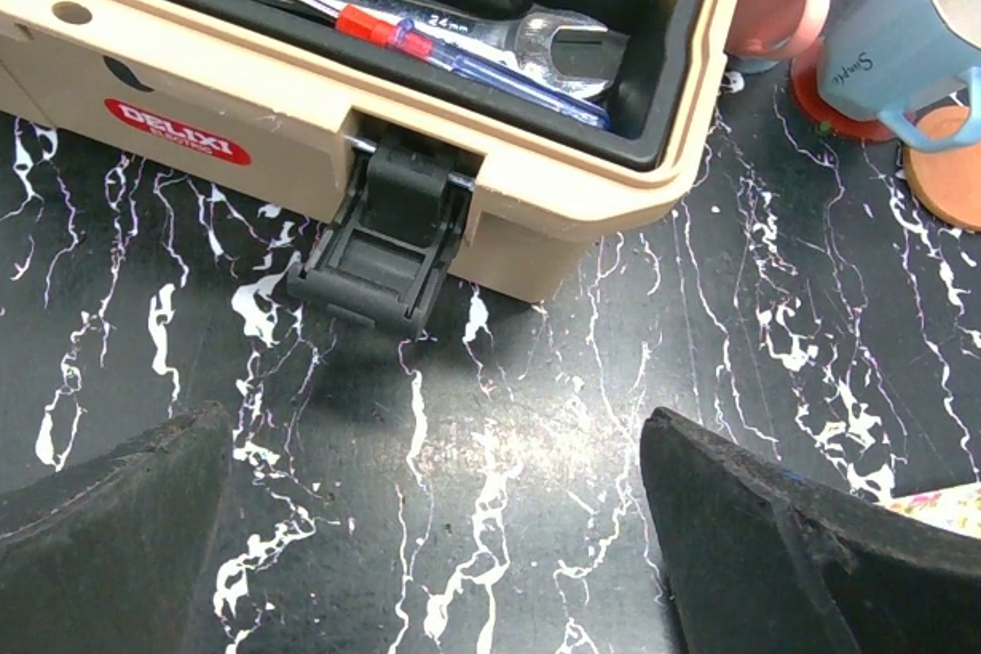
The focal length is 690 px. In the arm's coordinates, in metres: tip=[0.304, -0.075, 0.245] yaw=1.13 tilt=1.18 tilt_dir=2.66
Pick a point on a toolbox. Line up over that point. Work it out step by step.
Toolbox: pixel (460, 182)
Where the gripper would land: (404, 499)
Offset right in the picture ≈ 0.014 m
Offset up in the picture ≈ 0.101 m
Picture right, in the arm's axes = (cos(yaw), sin(yaw)) = (cos(1.13), sin(1.13)) = (0.427, 0.904)
Picture up, in the arm's axes = (-sin(yaw), cos(yaw)) = (-0.904, 0.427)
Move = offset right × picture right + offset up × picture up = 0.014 × (0.427, 0.904) + 0.101 × (-0.904, 0.427) = (-0.085, 0.056) m
New position = tip + move = (0.304, -0.075) + (-0.085, 0.056) = (0.219, -0.019) m
Length of the move = √((-0.085)² + 0.056²) = 0.102 m
Lined up before moving (within 0.02 m)? 0.102 ≥ 0.02, so no
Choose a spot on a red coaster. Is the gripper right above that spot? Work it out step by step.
Red coaster: pixel (836, 123)
Where the gripper would land: (404, 499)
Offset right in the picture ≈ 0.281 m
Offset up in the picture ≈ 0.241 m
Picture right, in the arm's axes = (cos(yaw), sin(yaw)) = (cos(1.13), sin(1.13)) = (0.427, 0.904)
Picture up, in the arm's axes = (-sin(yaw), cos(yaw)) = (-0.904, 0.427)
Move = offset right × picture right + offset up × picture up = 0.281 × (0.427, 0.904) + 0.241 × (-0.904, 0.427) = (-0.098, 0.357) m
New position = tip + move = (0.304, -0.075) + (-0.098, 0.357) = (0.206, 0.282) m
Length of the move = √((-0.098)² + 0.357²) = 0.370 m
Lined up (within 0.02 m)? 0.370 ≥ 0.02, so no
